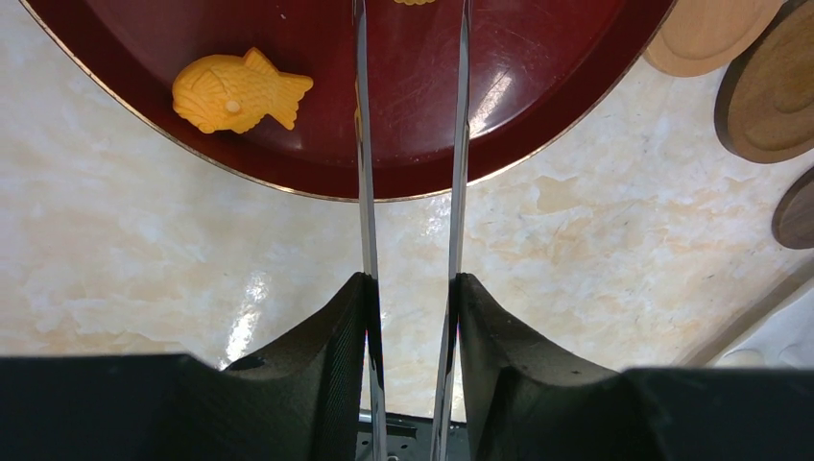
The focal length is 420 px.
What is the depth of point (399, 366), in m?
0.347
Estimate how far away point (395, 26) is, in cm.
20.6
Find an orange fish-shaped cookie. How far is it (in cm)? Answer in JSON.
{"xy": [229, 88], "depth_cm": 19.0}
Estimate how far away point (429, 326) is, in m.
0.327
